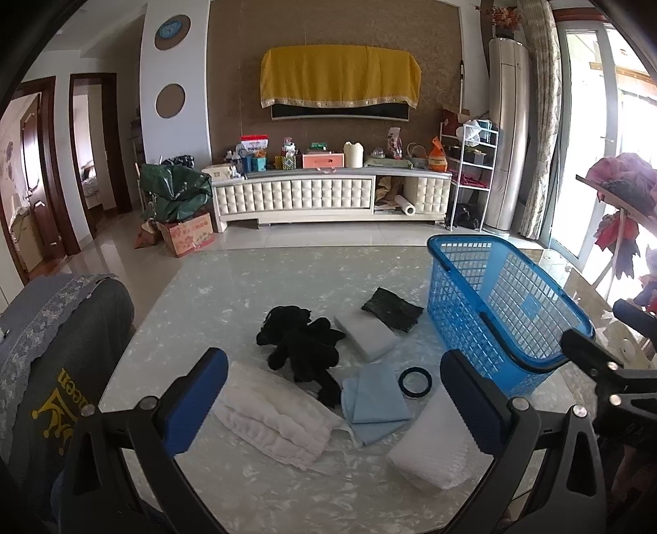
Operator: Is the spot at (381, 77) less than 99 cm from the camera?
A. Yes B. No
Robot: B
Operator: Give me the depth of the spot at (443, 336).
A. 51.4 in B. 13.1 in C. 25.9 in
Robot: B
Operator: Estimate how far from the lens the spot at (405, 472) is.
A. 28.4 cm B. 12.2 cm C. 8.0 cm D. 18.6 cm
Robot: D
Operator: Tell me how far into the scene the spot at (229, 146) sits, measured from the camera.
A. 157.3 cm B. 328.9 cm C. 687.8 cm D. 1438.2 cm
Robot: A
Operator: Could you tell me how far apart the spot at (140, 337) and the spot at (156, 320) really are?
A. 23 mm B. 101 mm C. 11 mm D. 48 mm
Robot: D
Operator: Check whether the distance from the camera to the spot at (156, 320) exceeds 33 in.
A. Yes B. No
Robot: B
